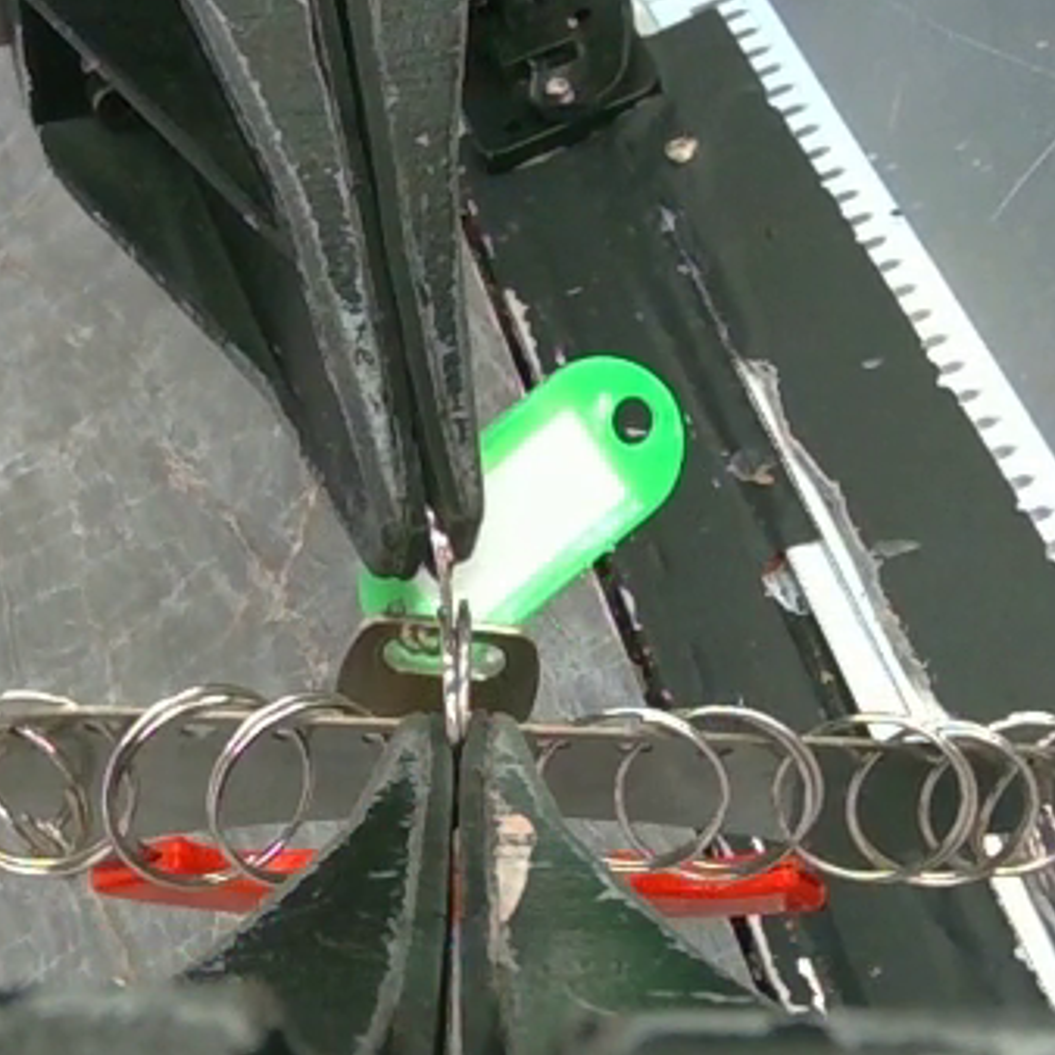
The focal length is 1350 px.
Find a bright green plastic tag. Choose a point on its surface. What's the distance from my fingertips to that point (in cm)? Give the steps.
Where the fingertips would meet: at (458, 748), depth: about 14.9 cm
Bright green plastic tag: at (588, 435), depth: about 17.1 cm
Forward = object depth - fingertip depth = 17.1 - 14.9 = 2.2 cm
Right of the fingertips: about 1.6 cm
Down from the fingertips: about -3.7 cm
Straight-line distance = sqrt(forward^2 + right^2 + down^2) = sqrt(2.2^2 + 1.6^2 + (-3.7)^2) = 4.6 cm
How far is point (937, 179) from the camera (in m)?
0.43
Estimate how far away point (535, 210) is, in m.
0.47
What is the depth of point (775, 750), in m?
0.16
